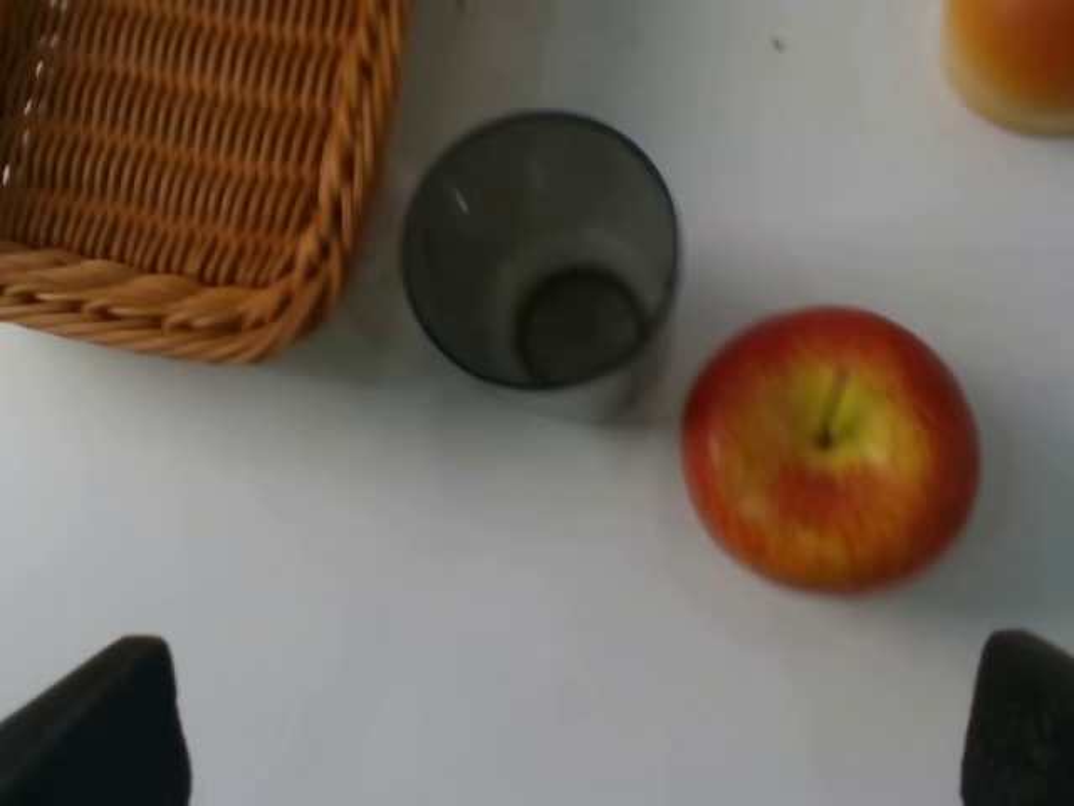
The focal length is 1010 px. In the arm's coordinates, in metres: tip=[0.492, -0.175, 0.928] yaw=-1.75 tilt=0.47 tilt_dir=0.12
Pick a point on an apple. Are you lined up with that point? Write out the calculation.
Apple: pixel (833, 452)
Spot straight below the gripper: (641, 541)
Gap right in the image ≈ 0.052 m
Gap up in the image ≈ 0.028 m
Image right, in the arm's axes = (cos(yaw), sin(yaw)) = (cos(-1.75), sin(-1.75)) = (-0.178, -0.984)
Image up, in the arm's axes = (-sin(yaw), cos(yaw)) = (0.984, -0.178)
Move = gap right × image right + gap up × image up = 0.052 × (-0.178, -0.984) + 0.028 × (0.984, -0.178) = (0.018, -0.056) m
Target = tip + move = (0.492, -0.175) + (0.018, -0.056) = (0.510, -0.231) m
Length of the move = √(0.018² + (-0.056)²) = 0.059 m
Lined up (within 0.02 m)? 0.059 ≥ 0.02, so no
